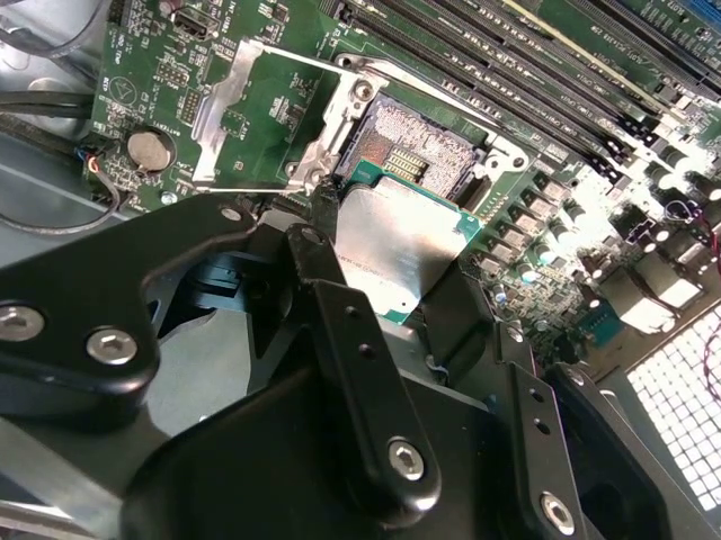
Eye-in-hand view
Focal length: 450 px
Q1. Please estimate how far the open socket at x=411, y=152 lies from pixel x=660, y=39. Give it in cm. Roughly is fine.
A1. 11

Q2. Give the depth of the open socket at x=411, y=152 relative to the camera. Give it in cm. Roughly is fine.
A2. 21

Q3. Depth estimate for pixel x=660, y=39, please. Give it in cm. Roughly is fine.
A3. 18

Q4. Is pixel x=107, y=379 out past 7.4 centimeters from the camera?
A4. no

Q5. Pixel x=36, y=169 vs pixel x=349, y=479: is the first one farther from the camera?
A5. yes

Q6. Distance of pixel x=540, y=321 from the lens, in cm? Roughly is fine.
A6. 27

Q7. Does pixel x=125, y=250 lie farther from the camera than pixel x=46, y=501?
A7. yes

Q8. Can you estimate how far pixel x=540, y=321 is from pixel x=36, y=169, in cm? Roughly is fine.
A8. 29

